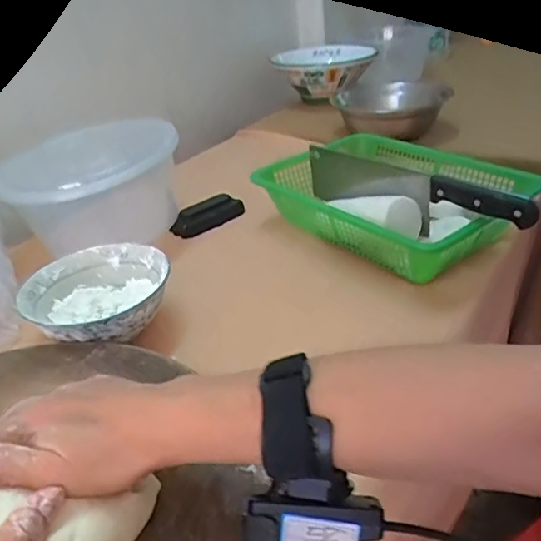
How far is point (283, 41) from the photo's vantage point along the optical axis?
118.8 cm

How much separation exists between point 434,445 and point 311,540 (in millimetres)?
93

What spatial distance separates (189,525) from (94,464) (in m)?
0.081

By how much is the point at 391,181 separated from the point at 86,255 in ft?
1.150

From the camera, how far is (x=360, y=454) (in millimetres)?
253

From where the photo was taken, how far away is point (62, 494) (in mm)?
279

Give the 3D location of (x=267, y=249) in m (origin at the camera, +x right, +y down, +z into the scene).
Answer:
(-0.004, -0.026, 0.651)

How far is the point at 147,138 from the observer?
0.706 m

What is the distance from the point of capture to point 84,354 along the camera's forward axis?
1.540 feet

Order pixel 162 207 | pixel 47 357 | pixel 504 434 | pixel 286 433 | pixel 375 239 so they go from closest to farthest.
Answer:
pixel 504 434 < pixel 286 433 < pixel 47 357 < pixel 375 239 < pixel 162 207

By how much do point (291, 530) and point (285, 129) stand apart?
3.912 ft

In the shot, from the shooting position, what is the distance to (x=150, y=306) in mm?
505

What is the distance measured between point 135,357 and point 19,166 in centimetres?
37.3

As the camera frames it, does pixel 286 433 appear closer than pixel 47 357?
Yes

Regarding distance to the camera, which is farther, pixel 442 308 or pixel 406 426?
pixel 442 308

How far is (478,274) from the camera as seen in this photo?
0.612 m

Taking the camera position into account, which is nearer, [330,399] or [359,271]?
[330,399]

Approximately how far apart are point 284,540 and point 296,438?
0.212ft

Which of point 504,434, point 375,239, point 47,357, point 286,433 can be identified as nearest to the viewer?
point 504,434

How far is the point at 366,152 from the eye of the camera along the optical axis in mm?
829

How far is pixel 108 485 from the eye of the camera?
0.283m

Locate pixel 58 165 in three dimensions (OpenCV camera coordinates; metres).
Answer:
(-0.270, -0.134, 0.681)

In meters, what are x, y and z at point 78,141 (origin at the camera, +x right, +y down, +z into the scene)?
(-0.261, -0.176, 0.726)
